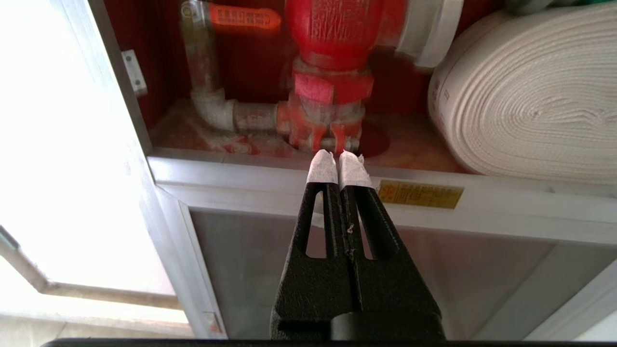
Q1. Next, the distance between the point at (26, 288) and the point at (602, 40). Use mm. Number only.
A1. 1466

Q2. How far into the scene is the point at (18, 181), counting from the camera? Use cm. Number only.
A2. 71.5

